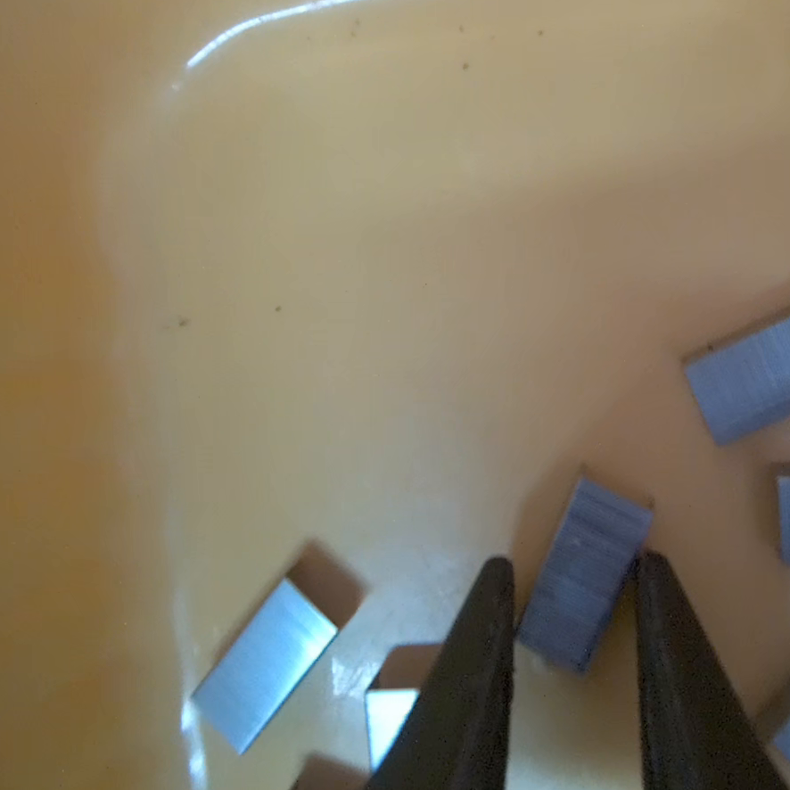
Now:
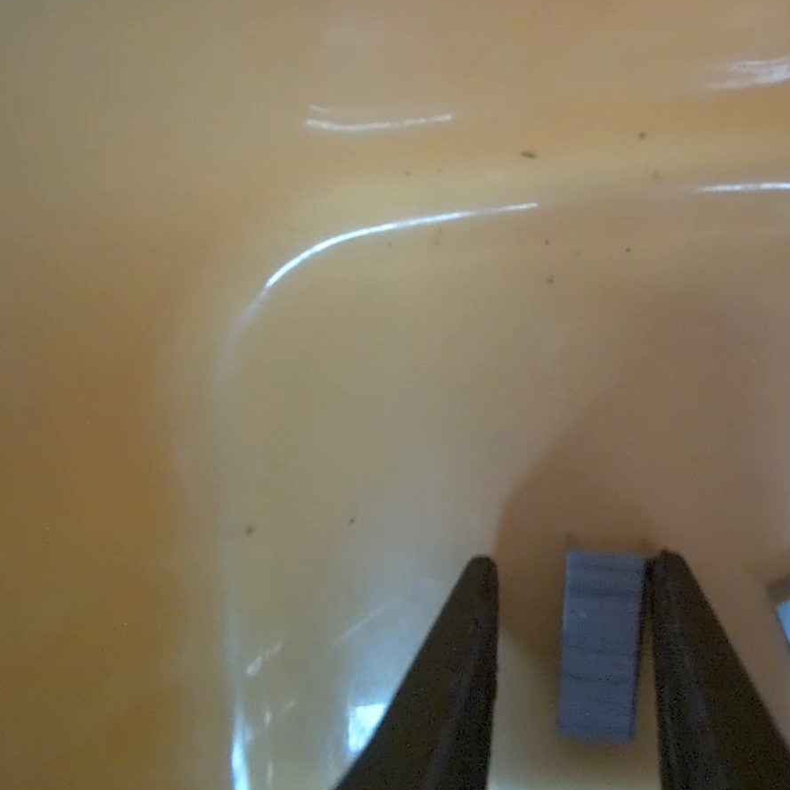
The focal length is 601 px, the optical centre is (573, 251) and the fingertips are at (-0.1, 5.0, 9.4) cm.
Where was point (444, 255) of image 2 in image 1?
[361, 46]
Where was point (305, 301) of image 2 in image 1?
[225, 91]
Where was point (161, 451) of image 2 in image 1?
[89, 234]
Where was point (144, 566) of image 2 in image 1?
[77, 343]
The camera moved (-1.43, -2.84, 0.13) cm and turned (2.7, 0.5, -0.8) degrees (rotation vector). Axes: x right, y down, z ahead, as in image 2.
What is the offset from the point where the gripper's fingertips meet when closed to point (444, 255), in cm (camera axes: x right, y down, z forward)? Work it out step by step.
Same point in image 1: (361, 46)
Lens distortion: small
With the camera's turn undone = (361, 46) rotated by (-2.7, -0.5, 0.8) degrees = (361, 74)
Parallax in y = 74 - 255 = -181 px
Pixels from centre = 74 - 251 = -177 px
Depth = (focal length · move down - pixels from centre · move ahead) / parallax = (601 · (-2.84) - (-177) · 0.13) / (-181) = (-1706.84 - (-23.01)) / (-181) = -1683.83 / (-181) = 9.3 cm
Right of the camera = (x - centre x) · depth / focal length = (444 - 573) · 9.3 / 601 = -2.0 cm
Down from the camera = (y - centre y) · depth / focal length = (255 - 251) · 9.3 / 601 = 0.1 cm
From the fingertips = (right, down, depth) - fingertips = (-2.0, 0.1, 9.3) - (-0.1, 5.0, 9.4) = (-1.9, -4.9, -0.1) cm
Between the fingers? no
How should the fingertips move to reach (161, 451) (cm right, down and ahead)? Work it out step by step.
Same point in image 1: (89, 234)
Lens distortion: small
With the camera's turn undone = (89, 234) rotated by (-2.7, -0.5, 0.8) degrees = (81, 255)
Parallax in y = 255 - 451 = -196 px
Pixels from centre = 255 - 251 = 4 px
Depth = (focal length · move down - pixels from centre · move ahead) / parallax = (601 · (-2.84) - 4 · 0.13) / (-196) = (-1706.84 - 0.52) / (-196) = -1707.36 / (-196) = 8.7 cm
Right of the camera ≈ -6.0 cm
Down from the camera ≈ 2.7 cm
From the fingertips = (right, down, depth) - fingertips = (-6.0, 2.7, 8.7) - (-0.1, 5.0, 9.4) = (-5.9, -2.3, -0.7) cm
Between the fingers? no
